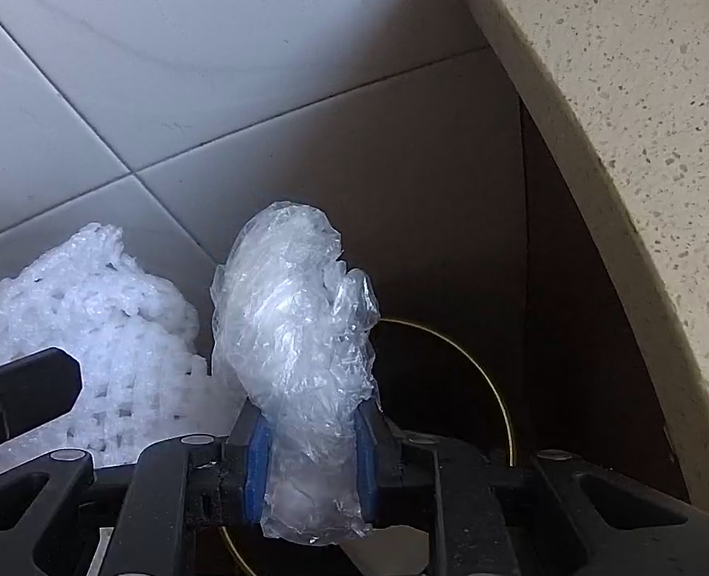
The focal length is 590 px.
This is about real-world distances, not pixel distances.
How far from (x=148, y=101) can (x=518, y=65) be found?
0.605 feet

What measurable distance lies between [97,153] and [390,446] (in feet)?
0.893

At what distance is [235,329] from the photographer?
141 millimetres

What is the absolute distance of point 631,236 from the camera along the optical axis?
0.501ft

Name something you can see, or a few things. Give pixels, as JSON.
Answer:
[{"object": "foam net", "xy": [90, 342]}]

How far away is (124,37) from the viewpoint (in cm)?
25.0

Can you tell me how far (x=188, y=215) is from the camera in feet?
1.214

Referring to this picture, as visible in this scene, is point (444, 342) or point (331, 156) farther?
point (444, 342)

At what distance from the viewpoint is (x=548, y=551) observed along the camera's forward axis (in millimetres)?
75

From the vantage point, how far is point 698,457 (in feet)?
0.436

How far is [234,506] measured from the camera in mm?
92

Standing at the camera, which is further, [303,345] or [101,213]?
[101,213]

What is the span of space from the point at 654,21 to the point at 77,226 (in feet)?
1.110

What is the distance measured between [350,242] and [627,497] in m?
0.358

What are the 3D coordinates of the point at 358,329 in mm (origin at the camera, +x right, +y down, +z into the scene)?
(1, 10, 151)

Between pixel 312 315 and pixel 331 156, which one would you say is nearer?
pixel 312 315

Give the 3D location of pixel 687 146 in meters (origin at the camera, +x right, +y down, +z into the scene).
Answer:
(0.099, -0.041, 0.157)

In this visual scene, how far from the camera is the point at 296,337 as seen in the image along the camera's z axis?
0.456 ft
